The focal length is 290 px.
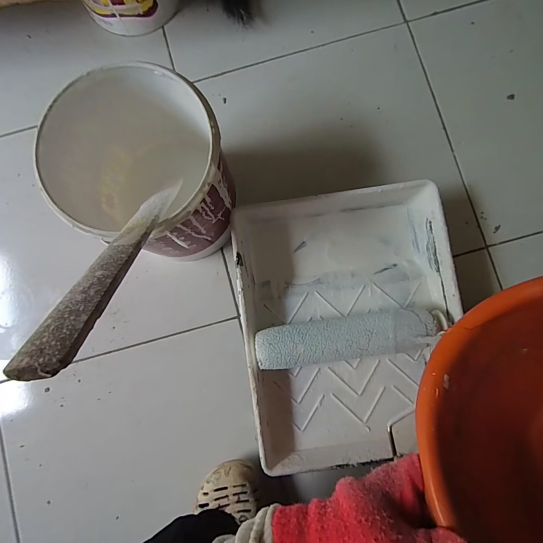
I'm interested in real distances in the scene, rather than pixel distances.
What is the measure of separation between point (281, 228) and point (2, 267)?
47.6 cm

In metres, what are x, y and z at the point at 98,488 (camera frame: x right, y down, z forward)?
(-0.261, 0.328, 0.440)

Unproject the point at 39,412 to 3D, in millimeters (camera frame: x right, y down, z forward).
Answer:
(-356, 216, 447)

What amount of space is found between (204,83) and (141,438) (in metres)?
0.571

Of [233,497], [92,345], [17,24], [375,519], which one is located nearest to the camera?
[375,519]

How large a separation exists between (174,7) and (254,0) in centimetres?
13.7

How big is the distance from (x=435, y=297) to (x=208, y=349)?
0.346 metres

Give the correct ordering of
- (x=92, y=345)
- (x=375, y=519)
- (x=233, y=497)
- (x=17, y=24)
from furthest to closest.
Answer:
(x=17, y=24), (x=92, y=345), (x=233, y=497), (x=375, y=519)

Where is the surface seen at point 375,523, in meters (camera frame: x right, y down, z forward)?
(0.072, 0.175, 0.202)

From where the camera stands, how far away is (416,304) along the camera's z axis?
41.5cm

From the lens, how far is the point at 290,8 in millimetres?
494

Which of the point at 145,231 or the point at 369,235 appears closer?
the point at 145,231

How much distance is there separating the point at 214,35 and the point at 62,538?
82.5 cm

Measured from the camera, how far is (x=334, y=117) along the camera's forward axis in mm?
473

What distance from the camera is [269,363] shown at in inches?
14.46

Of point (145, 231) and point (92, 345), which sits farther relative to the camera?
point (92, 345)

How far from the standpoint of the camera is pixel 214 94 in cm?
48.3

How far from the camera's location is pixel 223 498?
0.384 m

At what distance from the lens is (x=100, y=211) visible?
36.7cm

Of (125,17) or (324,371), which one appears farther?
(125,17)

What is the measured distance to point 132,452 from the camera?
1.436ft

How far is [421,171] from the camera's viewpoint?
467mm

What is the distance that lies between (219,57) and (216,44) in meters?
0.025
